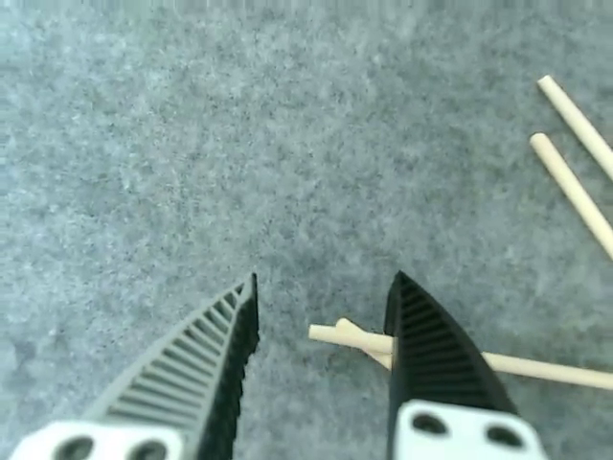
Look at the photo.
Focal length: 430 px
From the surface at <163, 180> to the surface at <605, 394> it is 7.4 in.
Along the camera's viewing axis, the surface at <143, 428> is 2.9 in out.
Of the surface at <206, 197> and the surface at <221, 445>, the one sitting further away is the surface at <206, 197>.
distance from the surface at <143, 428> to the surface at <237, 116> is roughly 5.1 in
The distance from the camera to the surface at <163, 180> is 6.9 in.
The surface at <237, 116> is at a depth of 6.9 in.
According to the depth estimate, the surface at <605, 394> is 6.3 in from the camera.
